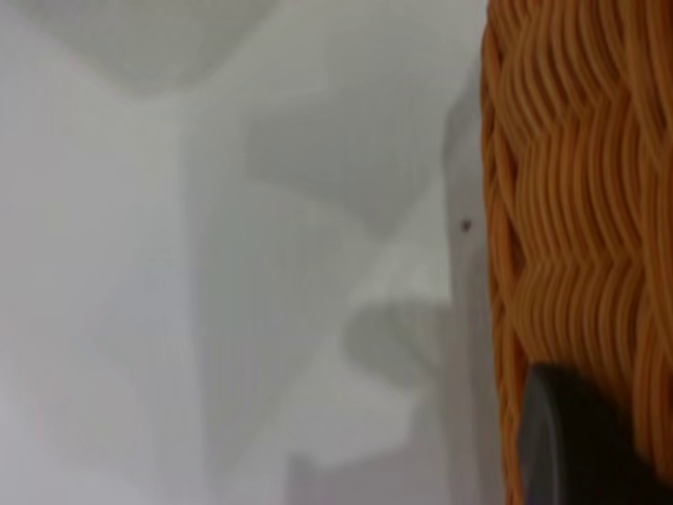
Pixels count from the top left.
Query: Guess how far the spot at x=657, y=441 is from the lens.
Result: 0.096 m.
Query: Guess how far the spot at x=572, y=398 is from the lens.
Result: 0.110 m.
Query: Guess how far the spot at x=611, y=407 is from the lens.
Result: 0.107 m.
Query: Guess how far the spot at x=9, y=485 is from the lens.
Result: 0.249 m.
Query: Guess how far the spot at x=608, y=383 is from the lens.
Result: 0.109 m.
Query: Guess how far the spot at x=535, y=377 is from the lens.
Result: 0.120 m.
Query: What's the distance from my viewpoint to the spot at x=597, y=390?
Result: 0.112 m.
